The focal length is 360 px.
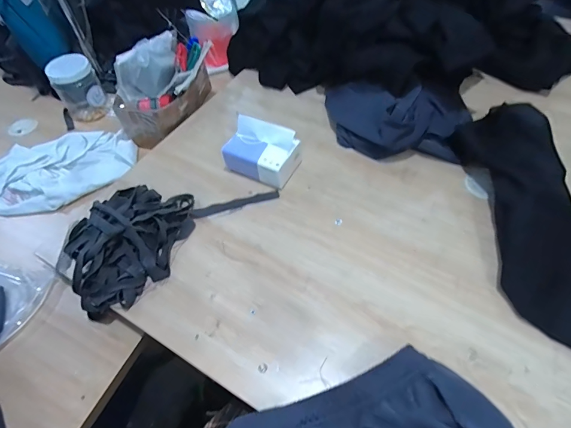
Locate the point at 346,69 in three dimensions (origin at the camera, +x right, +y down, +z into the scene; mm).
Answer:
(119, -284, 700)

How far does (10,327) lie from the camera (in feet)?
1.78

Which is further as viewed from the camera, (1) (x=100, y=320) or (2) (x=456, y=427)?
(1) (x=100, y=320)

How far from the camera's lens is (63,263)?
22.21 inches

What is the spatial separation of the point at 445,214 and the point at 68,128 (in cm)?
84.5

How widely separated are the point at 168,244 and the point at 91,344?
18.1 centimetres

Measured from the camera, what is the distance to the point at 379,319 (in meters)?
0.50

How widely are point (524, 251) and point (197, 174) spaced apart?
53.6cm

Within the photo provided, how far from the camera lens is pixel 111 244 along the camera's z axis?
53.5 centimetres

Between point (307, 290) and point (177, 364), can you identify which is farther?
point (177, 364)

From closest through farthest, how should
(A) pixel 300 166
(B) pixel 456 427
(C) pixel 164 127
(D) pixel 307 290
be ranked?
(B) pixel 456 427
(D) pixel 307 290
(A) pixel 300 166
(C) pixel 164 127

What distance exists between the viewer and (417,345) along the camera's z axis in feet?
1.55

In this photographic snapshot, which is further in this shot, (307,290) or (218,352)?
(307,290)

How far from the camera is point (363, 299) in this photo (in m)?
0.51

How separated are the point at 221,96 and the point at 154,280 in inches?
18.52

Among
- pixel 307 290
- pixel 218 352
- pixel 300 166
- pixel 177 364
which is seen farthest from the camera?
pixel 177 364

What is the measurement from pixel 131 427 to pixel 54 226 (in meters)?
0.64

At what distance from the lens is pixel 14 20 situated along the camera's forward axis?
2.326ft

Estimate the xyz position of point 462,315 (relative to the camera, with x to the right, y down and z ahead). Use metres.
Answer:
(0.243, 0.140, 0.489)

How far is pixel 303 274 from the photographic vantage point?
53.8cm

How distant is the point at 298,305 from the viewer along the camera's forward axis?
1.678 ft

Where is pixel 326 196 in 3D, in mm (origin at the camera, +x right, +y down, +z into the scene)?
(72, -31, 625)

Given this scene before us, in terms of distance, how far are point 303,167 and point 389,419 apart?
42.4cm
